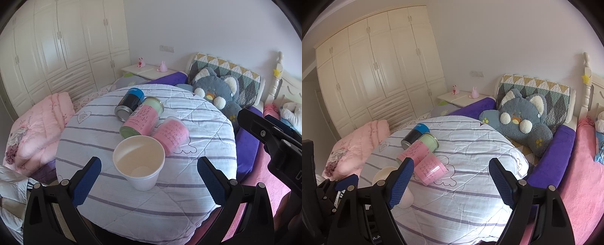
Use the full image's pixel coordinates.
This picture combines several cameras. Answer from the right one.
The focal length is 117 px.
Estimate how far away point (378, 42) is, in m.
1.25
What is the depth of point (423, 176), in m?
0.25
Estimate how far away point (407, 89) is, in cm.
190.2
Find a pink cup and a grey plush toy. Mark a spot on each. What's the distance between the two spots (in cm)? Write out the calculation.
Pink cup: at (430, 169), depth ≈ 25.5 cm
Grey plush toy: at (522, 120), depth ≈ 67.1 cm
Offset in the image plane ≈ 54.9 cm
Depth offset = 67.1 - 25.5 = 41.6 cm
Distance = √(offset in the image plane² + depth offset²) = √(54.9² + 41.6²) = 68.9 cm
